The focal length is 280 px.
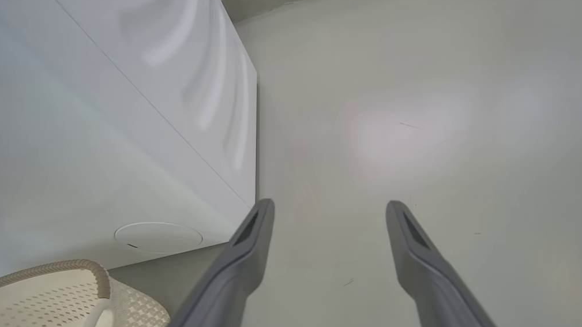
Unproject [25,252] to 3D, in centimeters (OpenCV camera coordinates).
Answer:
(-35.2, 11.8, 39.6)

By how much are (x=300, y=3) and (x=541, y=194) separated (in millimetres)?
756

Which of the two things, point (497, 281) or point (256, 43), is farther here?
point (256, 43)

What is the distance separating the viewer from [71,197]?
30.3cm

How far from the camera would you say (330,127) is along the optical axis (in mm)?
511

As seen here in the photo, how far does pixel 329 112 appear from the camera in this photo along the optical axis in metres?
0.534

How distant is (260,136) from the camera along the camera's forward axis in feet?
1.840

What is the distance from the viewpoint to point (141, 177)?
0.286 m

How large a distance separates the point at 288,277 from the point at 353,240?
10.0 centimetres

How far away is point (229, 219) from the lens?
37.9cm

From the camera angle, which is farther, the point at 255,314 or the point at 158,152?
the point at 255,314

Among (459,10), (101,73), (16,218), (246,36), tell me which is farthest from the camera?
(246,36)

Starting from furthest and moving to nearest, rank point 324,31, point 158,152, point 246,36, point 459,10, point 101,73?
point 246,36
point 324,31
point 459,10
point 158,152
point 101,73

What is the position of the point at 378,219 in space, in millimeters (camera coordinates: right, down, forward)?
(121, 77, 380)

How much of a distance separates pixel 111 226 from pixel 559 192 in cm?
54.6

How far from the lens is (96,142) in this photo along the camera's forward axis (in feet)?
0.804

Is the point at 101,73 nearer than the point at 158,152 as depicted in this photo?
Yes

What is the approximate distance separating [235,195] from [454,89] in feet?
1.316

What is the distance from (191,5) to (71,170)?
279 mm

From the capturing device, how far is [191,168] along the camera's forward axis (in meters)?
0.326

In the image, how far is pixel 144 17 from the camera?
0.997 ft

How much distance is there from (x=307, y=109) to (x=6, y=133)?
1.385 ft

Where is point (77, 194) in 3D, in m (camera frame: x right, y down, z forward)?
(-0.211, 0.031, 0.299)
